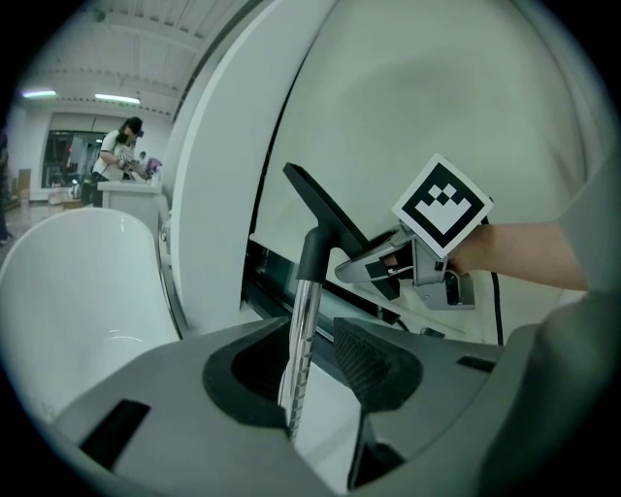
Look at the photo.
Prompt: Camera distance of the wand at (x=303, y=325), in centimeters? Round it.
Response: 16 centimeters.

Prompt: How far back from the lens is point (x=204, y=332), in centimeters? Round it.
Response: 39 centimeters.

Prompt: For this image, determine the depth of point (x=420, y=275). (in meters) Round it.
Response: 0.13 meters.

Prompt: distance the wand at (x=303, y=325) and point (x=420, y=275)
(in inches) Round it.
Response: 5 inches.

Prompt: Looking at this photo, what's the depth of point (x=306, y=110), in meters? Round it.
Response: 0.29 meters.

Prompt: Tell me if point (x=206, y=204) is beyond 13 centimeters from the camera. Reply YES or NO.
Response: YES.

